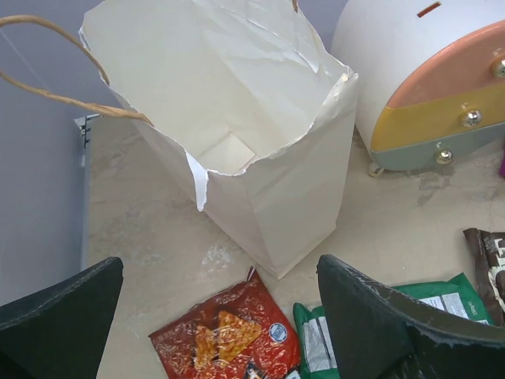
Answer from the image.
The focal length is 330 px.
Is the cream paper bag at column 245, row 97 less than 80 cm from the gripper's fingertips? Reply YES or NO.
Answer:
YES
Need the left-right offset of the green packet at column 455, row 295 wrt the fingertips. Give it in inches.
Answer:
Right 11 in
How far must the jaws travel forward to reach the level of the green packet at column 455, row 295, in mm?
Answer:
About 113 mm
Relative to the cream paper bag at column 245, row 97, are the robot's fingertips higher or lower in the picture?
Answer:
Lower
